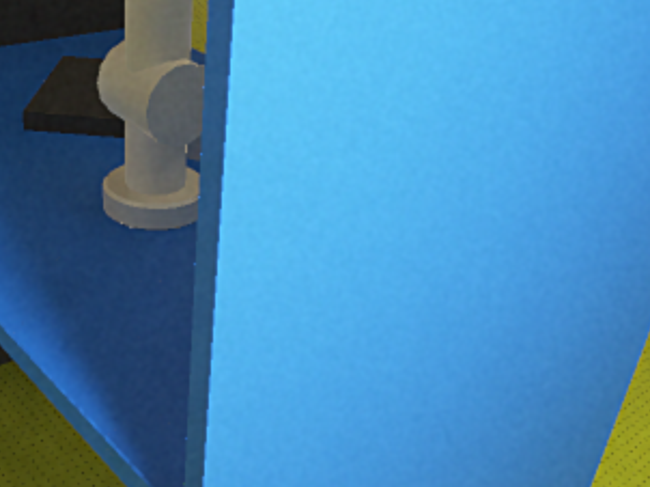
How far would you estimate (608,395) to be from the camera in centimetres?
108.3

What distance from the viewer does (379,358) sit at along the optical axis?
641 mm

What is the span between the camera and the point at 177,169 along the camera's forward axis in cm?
96.8

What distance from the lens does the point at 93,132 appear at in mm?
1176

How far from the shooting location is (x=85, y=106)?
119.4 centimetres

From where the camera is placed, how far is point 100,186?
104.8cm

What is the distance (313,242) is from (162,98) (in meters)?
0.433

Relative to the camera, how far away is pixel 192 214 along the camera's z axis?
3.219 feet

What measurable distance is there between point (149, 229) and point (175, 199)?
46 mm

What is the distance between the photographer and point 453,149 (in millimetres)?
586

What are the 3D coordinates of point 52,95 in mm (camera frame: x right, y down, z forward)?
(-402, -218, 1216)

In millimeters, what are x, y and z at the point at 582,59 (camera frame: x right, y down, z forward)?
(193, -139, 658)

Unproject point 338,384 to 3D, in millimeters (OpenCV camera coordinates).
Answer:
(9, 102, 616)

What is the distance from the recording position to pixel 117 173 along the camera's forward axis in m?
1.007
